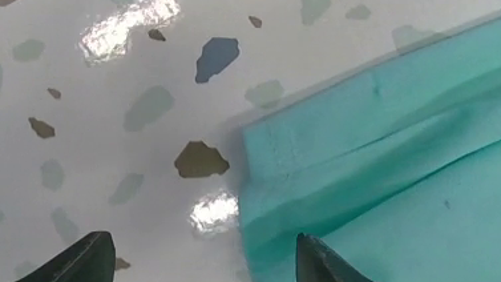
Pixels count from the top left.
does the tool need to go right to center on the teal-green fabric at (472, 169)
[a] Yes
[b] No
a
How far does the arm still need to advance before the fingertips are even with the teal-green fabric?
4 cm
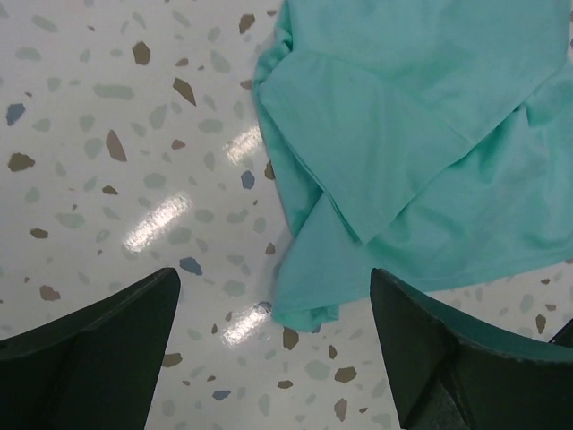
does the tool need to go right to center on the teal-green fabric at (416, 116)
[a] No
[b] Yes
b
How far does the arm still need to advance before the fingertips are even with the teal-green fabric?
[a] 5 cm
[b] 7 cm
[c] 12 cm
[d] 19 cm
d
